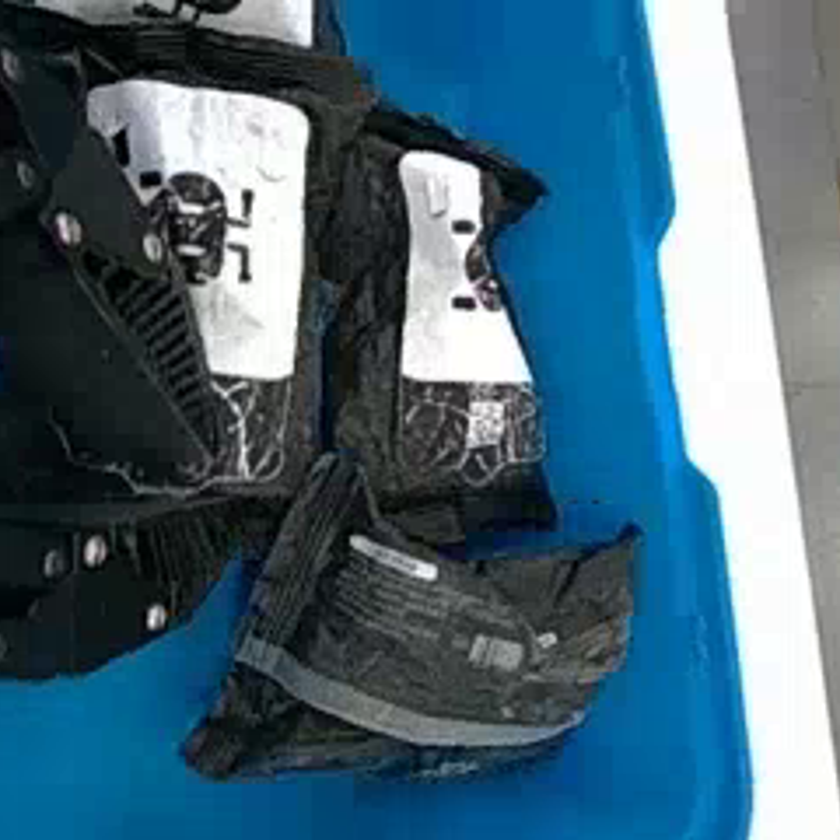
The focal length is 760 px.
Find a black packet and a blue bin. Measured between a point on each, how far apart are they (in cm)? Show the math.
Black packet: at (435, 400), depth ~ 23.8 cm
Blue bin: at (554, 71), depth ~ 25.7 cm
Offset across the image ~ 11.9 cm
Depth offset = 25.7 - 23.8 = 1.9 cm
Straight-line distance = sqrt(offset across the image**2 + depth offset**2) = sqrt(11.9**2 + 1.9**2) = 12.1 cm
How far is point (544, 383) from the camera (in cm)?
26.5
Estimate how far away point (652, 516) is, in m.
0.241
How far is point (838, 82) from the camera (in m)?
2.132
